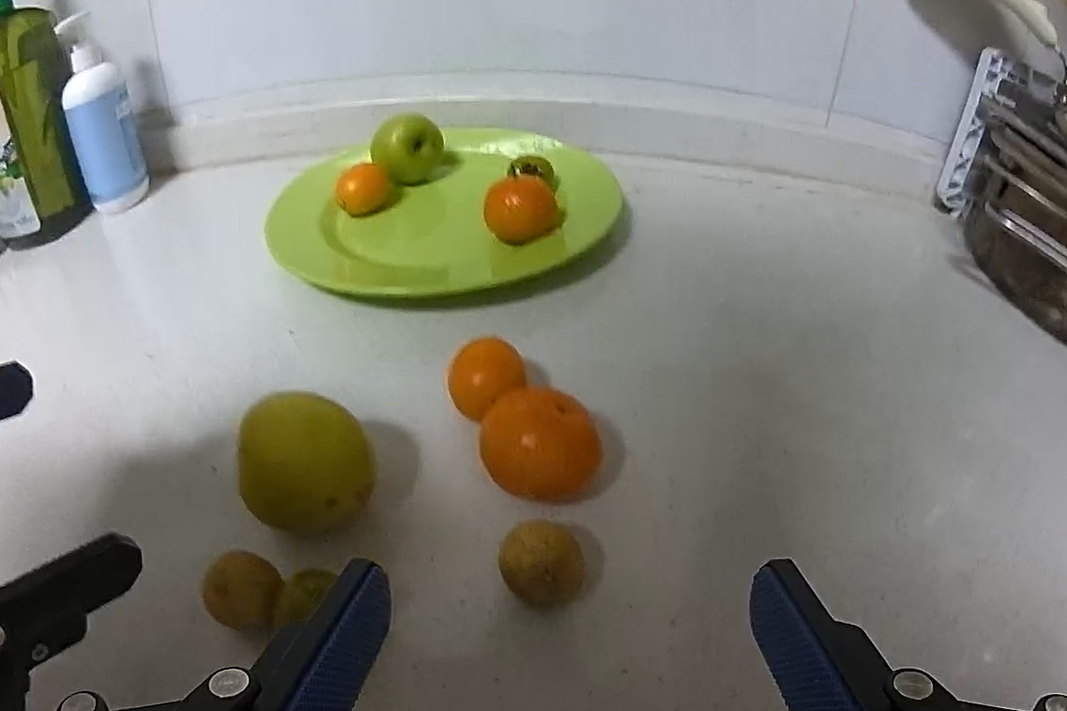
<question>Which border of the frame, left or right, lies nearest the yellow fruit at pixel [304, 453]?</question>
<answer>left</answer>
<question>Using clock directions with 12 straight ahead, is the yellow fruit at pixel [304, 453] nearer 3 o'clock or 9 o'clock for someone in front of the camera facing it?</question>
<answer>3 o'clock</answer>
